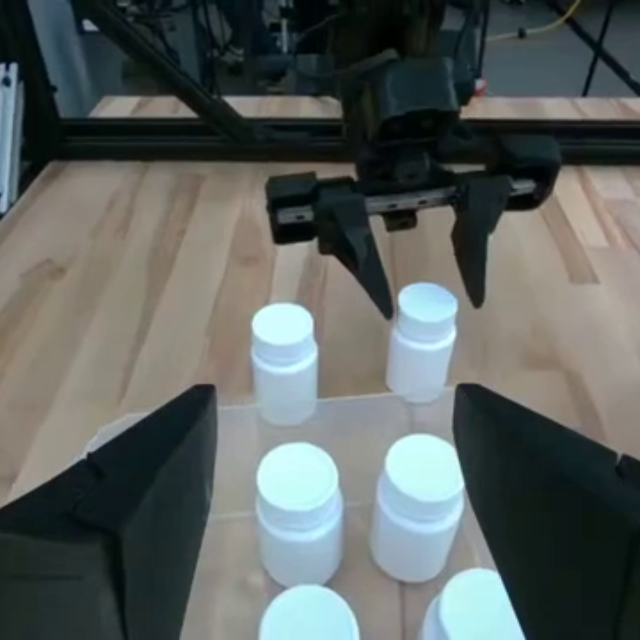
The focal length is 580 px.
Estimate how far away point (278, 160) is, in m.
0.630
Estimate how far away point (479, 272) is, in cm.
34.7
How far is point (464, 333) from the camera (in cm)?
42.6
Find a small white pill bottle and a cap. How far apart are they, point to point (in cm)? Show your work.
Small white pill bottle: at (299, 509), depth ≈ 24.0 cm
Cap: at (306, 614), depth ≈ 20.6 cm
Difference in the image plane ≈ 2.6 cm
Depth difference = 24.0 - 20.6 = 3.4 cm
Distance = √(difference in the image plane² + depth difference²) = √(2.6² + 3.4²) = 4.3 cm
